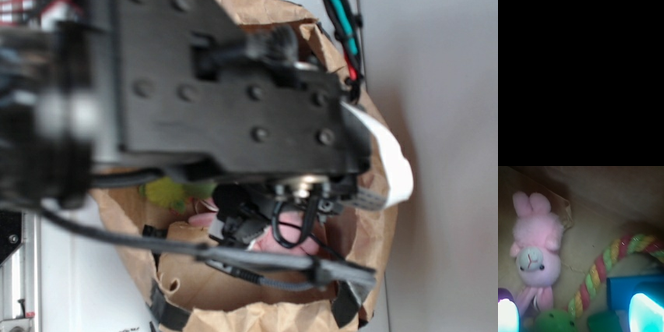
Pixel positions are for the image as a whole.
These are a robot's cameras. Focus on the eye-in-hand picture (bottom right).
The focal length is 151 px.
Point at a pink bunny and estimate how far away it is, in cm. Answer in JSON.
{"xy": [536, 254], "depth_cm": 11.1}
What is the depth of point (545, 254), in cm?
11.7
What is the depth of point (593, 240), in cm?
15.6
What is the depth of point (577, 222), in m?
0.154
